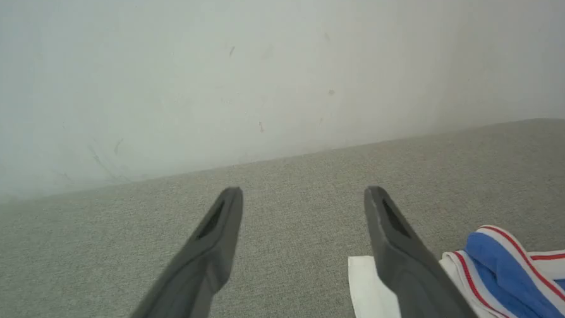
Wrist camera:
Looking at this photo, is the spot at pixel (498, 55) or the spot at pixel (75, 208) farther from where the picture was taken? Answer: the spot at pixel (498, 55)
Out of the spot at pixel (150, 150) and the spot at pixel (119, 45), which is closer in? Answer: The spot at pixel (119, 45), it seems.
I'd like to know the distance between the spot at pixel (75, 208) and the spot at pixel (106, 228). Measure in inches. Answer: Around 2.8 in, point to point.
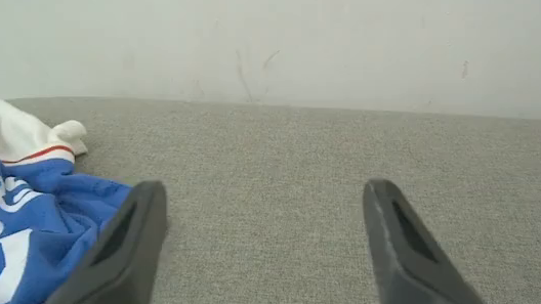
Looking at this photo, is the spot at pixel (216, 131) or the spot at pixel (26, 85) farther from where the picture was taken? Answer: the spot at pixel (26, 85)
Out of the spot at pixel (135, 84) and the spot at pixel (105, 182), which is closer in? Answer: The spot at pixel (105, 182), it seems.
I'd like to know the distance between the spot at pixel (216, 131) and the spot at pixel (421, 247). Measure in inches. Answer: Around 14.1 in, point to point.
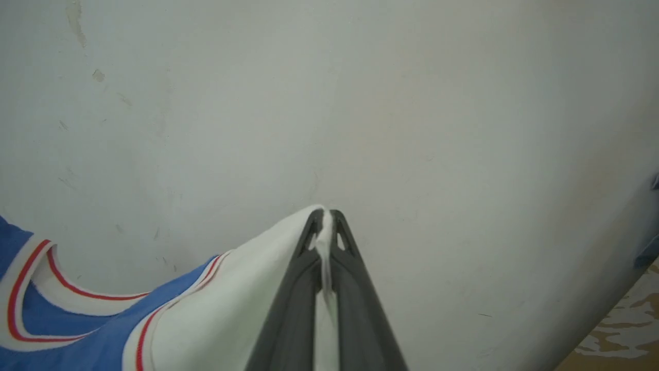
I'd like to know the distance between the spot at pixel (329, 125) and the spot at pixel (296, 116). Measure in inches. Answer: Around 2.0 in, point to point.
